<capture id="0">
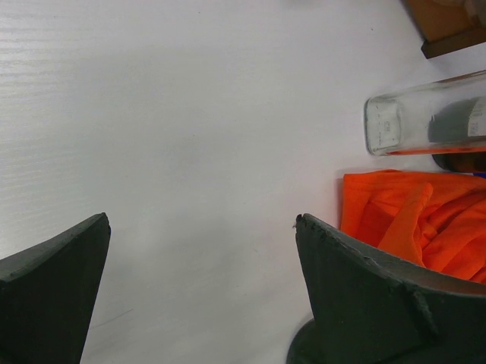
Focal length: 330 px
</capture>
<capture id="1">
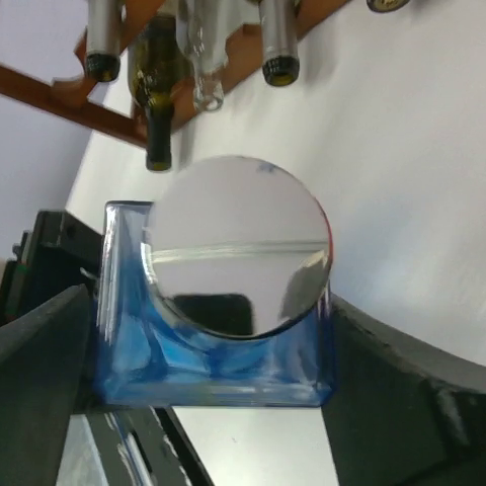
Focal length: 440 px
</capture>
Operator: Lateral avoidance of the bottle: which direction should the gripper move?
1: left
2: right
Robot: 2
